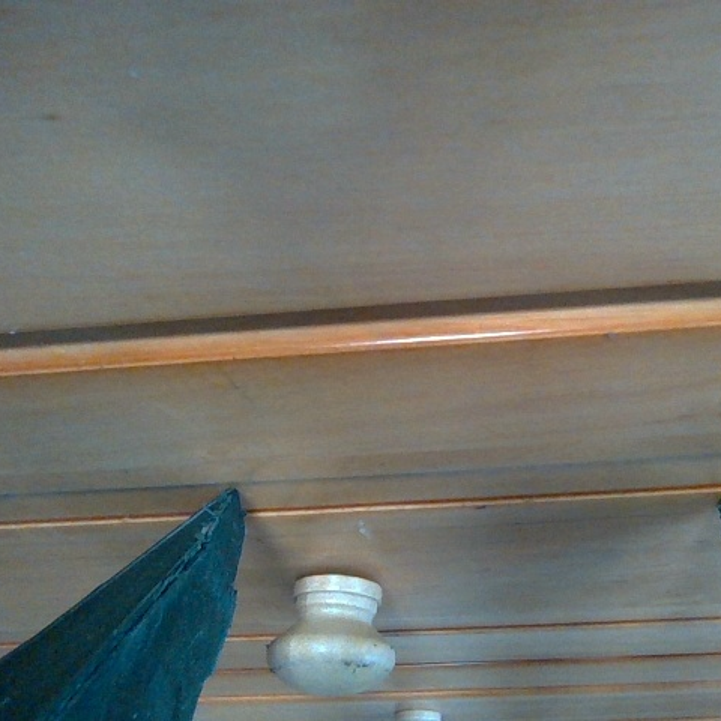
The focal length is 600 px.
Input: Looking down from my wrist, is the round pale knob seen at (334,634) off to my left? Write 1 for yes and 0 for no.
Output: 1
